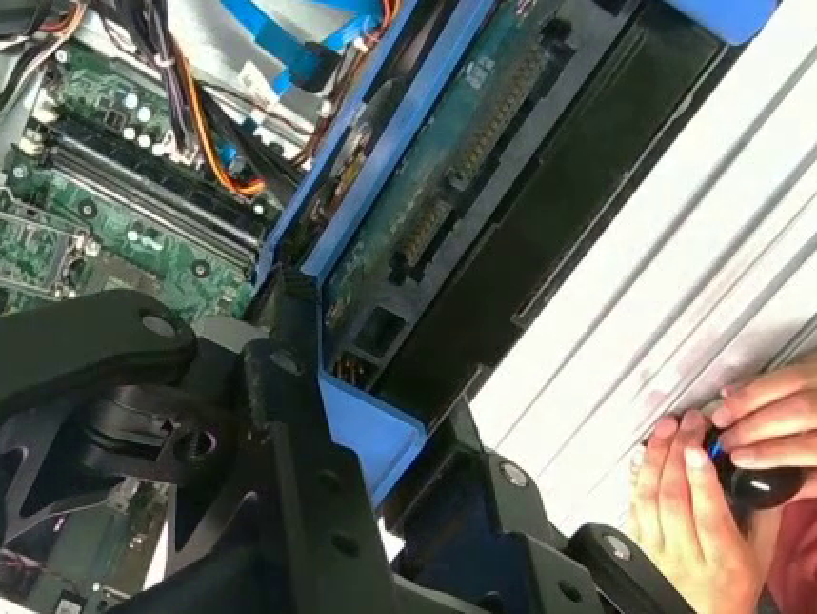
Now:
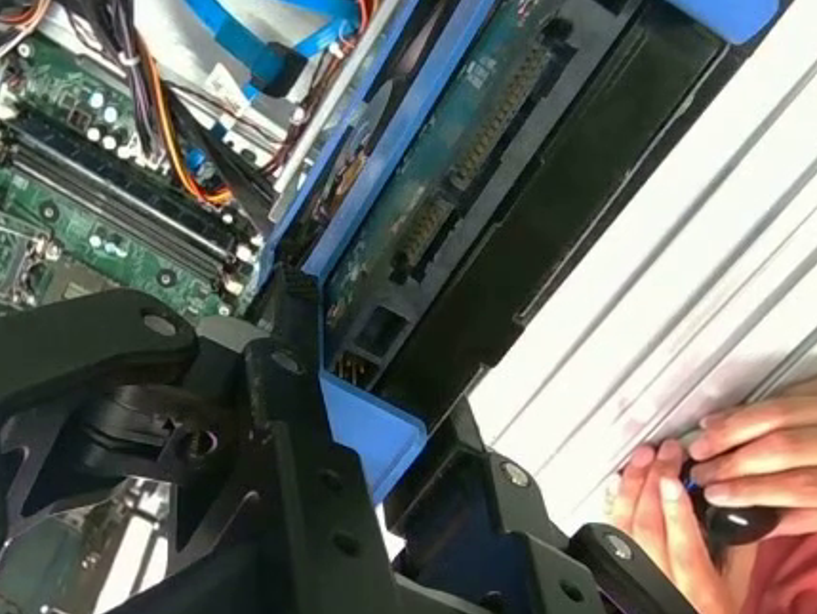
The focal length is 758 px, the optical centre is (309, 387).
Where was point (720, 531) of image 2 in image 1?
[745, 496]
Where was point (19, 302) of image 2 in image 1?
[61, 296]
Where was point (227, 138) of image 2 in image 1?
[257, 132]
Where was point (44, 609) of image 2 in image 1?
[96, 587]
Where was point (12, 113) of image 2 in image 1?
[52, 116]
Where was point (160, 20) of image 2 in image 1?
[191, 22]
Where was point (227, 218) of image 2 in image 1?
[258, 209]
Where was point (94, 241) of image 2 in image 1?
[131, 235]
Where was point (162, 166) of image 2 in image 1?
[196, 162]
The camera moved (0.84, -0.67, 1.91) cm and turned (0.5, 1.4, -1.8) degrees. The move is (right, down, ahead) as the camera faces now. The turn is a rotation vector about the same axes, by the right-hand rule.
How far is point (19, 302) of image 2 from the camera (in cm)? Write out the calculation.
Same point in image 1: (61, 296)
Lens distortion: small
Without the rotation = (61, 296) rotated by (-0.5, -1.4, 1.8) degrees = (44, 294)
Shift in x = 44 - 19 = 25 px
Pixels from centre = 44 - 309 = -265 px
Depth = (focal length * move right - pixels from centre * move ahead) / shift = (758 * 0.84 - (-265) * 1.91) / 25 = (636.72 - (-506.15)) / 25 = 1142.87 / 25 = 45.7 cm
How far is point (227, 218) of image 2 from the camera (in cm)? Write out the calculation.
Same point in image 1: (258, 209)
Lens distortion: small
Without the rotation = (258, 209) rotated by (-0.5, -1.4, 1.8) degrees = (245, 214)
Shift in x = 245 - 227 = 18 px
Pixels from centre = 245 - 309 = -64 px
Depth = (focal length * move right - pixels from centre * move ahead) / shift = (758 * 0.84 - (-64) * 1.91) / 18 = (636.72 - (-122.24)) / 18 = 758.96 / 18 = 42.2 cm
